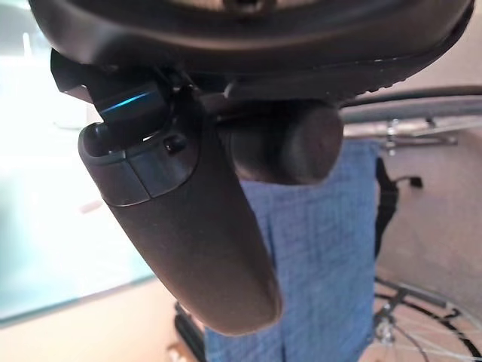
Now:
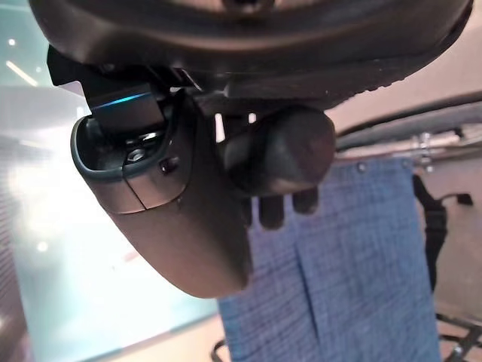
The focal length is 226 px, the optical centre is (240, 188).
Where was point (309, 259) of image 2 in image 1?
[279, 229]
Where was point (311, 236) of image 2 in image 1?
[283, 208]
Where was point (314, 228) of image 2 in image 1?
[286, 201]
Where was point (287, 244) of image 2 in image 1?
[260, 215]
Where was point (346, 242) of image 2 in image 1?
[312, 215]
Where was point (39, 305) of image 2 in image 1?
out of view
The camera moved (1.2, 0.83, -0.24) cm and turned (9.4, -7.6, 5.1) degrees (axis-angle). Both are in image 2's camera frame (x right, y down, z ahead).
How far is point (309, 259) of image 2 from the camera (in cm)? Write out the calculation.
Match in image 1: (279, 229)
Lens distortion: small
With the camera's turn undone = (279, 229) rotated by (-9.4, 7.6, -5.1) degrees = (319, 266)
Shift in x = 319 - 309 = 10 px
Pixels from centre = 319 - 240 = 79 px
Depth = (focal length * move right - pixels from centre * move ahead) / shift = (226 * 1.2 - 79 * (-0.24)) / 10 = (271.2 - (-18.96)) / 10 = 290.16 / 10 = 29.0 cm
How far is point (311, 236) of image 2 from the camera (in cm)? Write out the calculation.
Match in image 1: (283, 208)
Lens distortion: small
With the camera's turn undone = (283, 208) rotated by (-9.4, 7.6, -5.1) degrees = (320, 242)
Shift in x = 320 - 311 = 9 px, too small to triangulate
Depth by eye: about 30.7 cm
